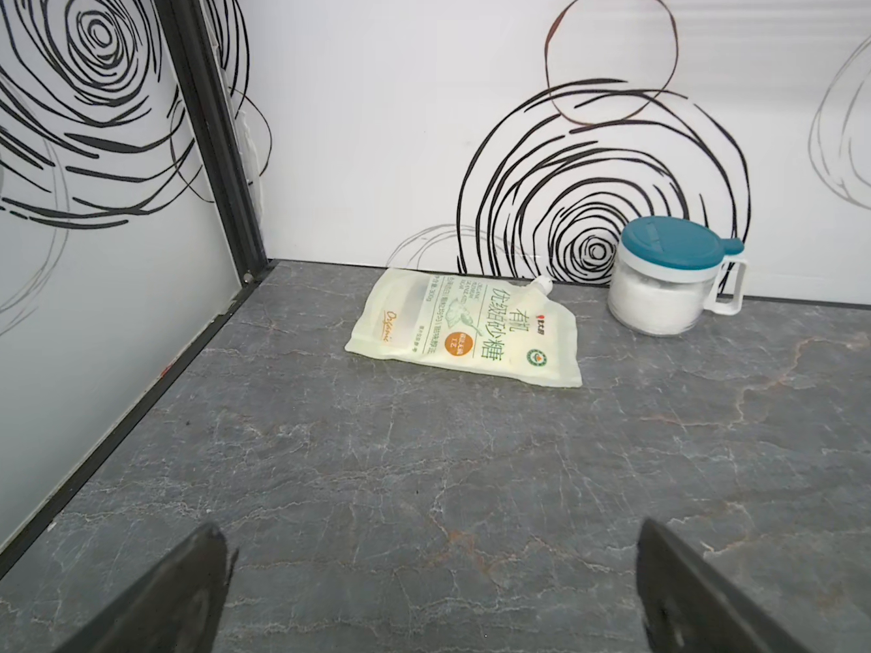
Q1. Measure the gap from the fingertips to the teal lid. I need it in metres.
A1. approximately 0.372 m

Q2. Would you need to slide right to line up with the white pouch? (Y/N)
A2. Y

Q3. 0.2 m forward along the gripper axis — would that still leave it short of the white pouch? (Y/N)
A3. Y

